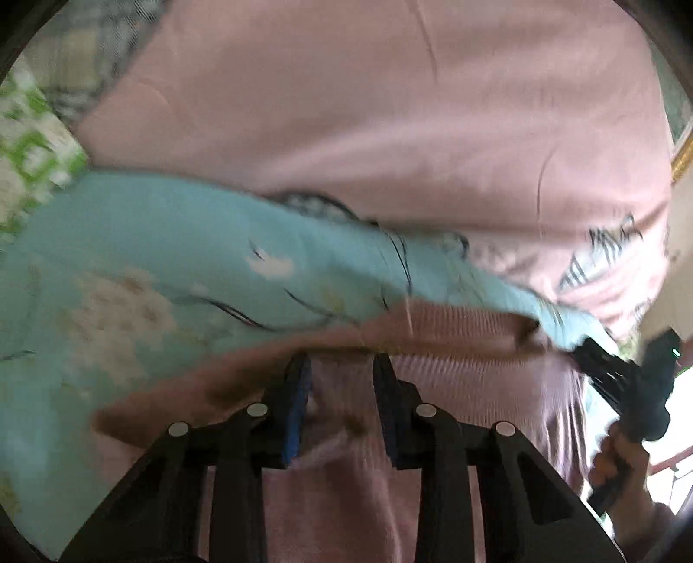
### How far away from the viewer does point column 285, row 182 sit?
18.7 centimetres

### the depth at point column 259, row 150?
17.0 centimetres

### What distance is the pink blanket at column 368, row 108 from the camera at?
13.4 centimetres

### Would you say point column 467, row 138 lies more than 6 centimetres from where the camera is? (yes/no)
Yes

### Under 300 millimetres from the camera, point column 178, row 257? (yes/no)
Yes

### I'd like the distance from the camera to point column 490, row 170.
14.4 centimetres

